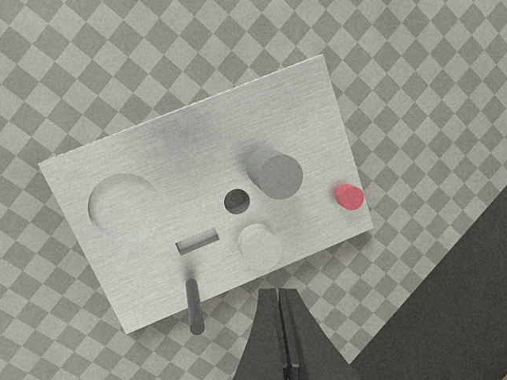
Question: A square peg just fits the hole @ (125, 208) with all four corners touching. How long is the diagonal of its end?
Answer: 48 millimetres.

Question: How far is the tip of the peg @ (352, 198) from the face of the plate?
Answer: 11 millimetres.

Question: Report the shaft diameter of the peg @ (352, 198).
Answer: 17 millimetres.

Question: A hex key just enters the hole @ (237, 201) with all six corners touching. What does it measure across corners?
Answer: 19 millimetres.

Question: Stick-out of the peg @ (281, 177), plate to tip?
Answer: 39 millimetres.

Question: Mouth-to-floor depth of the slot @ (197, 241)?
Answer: 11 millimetres.

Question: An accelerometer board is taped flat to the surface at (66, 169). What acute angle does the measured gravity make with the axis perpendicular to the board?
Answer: 0 deg.

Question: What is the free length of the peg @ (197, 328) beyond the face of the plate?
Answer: 59 millimetres.

